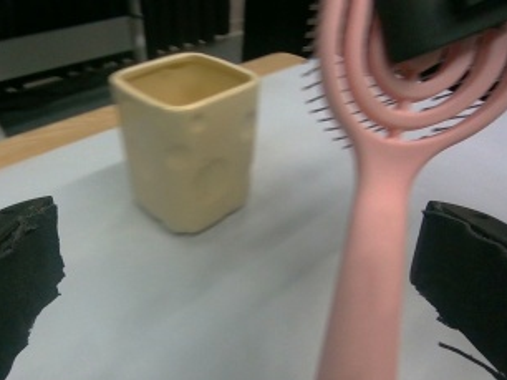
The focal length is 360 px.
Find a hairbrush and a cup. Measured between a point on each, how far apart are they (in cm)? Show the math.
Hairbrush: pixel (391, 105), depth ≈ 13.1 cm
Cup: pixel (186, 95), depth ≈ 29.8 cm
Gap across the image ≈ 9.8 cm
Depth gap = 29.8 - 13.1 = 16.7 cm
Distance = √(gap across the image² + depth gap²) = √(9.8² + 16.7²) = 19.4 cm
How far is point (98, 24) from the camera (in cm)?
156.1
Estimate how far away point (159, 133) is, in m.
0.225
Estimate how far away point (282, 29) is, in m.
1.116
